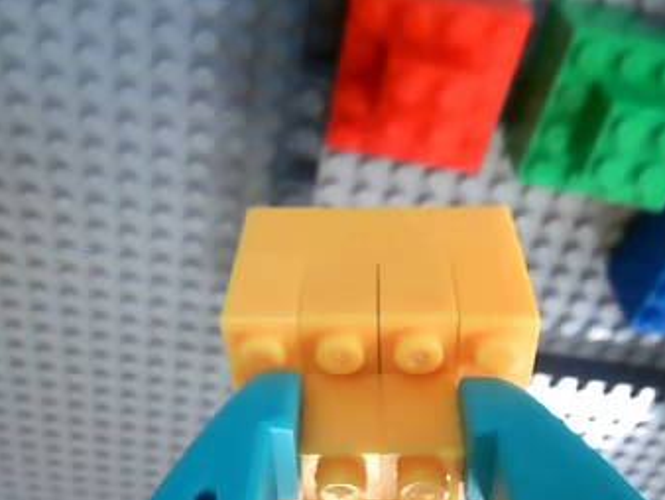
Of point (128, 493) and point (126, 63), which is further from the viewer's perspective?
point (128, 493)

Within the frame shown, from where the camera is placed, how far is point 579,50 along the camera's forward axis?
4.60 inches

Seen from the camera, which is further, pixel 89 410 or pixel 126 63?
pixel 89 410

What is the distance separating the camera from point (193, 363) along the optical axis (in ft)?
0.649

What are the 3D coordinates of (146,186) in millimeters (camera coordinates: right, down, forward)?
(-43, -15, 160)

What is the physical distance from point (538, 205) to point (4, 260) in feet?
0.433

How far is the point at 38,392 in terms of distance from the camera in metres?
0.207

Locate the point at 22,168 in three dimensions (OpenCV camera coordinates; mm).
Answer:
(-71, -19, 157)

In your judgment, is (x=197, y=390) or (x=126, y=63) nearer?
(x=126, y=63)

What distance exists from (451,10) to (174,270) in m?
0.099

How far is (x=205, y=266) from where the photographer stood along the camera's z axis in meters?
0.175

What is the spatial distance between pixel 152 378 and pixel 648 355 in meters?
0.140

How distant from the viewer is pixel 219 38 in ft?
0.449

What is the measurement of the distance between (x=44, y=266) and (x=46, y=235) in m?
0.010

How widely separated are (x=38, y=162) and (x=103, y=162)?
15mm

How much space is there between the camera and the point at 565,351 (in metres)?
0.192

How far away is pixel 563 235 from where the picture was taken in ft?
0.546

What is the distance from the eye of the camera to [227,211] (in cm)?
16.4

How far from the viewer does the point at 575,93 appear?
12.1 cm

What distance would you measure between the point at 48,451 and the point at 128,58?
0.468 ft

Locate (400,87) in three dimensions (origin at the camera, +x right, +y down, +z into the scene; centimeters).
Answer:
(1.1, -2.7, 11.1)
